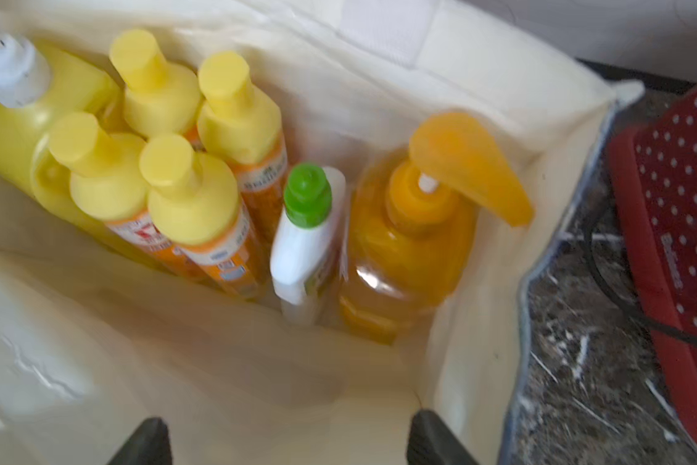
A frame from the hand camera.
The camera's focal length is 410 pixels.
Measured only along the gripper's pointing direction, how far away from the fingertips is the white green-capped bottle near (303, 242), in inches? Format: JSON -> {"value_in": 6.5}
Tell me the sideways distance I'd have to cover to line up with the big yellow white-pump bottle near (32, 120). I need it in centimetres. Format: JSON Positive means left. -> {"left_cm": 15.5}
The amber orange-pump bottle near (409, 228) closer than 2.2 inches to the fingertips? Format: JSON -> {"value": false}
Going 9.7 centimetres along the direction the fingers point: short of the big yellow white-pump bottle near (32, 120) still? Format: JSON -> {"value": true}
